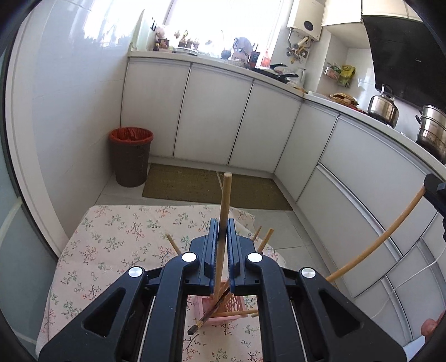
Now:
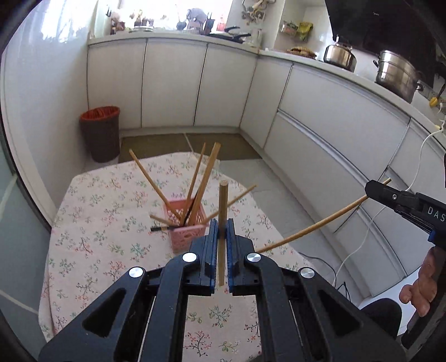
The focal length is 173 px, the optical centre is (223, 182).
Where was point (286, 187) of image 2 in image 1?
[313, 245]
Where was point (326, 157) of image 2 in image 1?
[361, 221]
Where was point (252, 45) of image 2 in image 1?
[295, 86]
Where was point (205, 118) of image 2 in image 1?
[240, 158]
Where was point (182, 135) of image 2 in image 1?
[215, 173]
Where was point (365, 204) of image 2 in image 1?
[391, 274]
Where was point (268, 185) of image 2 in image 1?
[296, 241]
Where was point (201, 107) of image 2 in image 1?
[238, 147]
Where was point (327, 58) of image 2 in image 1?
[372, 110]
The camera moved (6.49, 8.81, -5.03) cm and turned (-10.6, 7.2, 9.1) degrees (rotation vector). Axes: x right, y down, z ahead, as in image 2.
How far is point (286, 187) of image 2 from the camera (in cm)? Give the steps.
Match in image 1: (313, 245)
Lens distortion: too large to triangulate
Depth by eye ≈ 106.3 cm
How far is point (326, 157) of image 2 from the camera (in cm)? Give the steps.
Match in image 1: (361, 221)
Lens distortion: too large to triangulate
Depth by eye ≈ 71.9 cm
